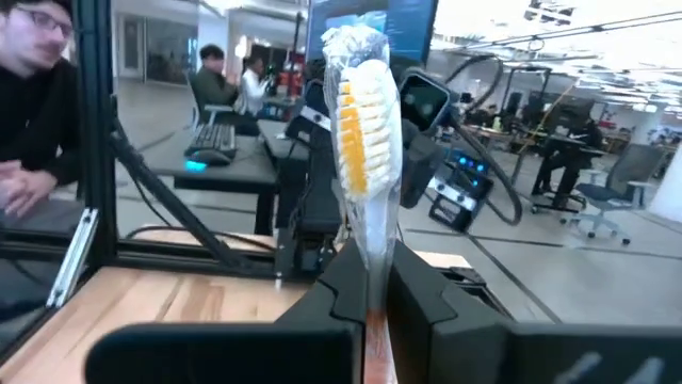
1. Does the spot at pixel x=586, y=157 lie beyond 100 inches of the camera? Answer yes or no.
Yes.
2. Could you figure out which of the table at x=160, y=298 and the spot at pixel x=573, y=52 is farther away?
The spot at pixel x=573, y=52.
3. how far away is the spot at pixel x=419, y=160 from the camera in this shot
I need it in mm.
248 millimeters.
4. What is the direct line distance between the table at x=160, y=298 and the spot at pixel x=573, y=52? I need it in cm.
554.3 centimeters.
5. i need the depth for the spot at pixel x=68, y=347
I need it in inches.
16.7 inches.
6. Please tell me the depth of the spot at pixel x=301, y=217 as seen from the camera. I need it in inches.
23.9 inches.
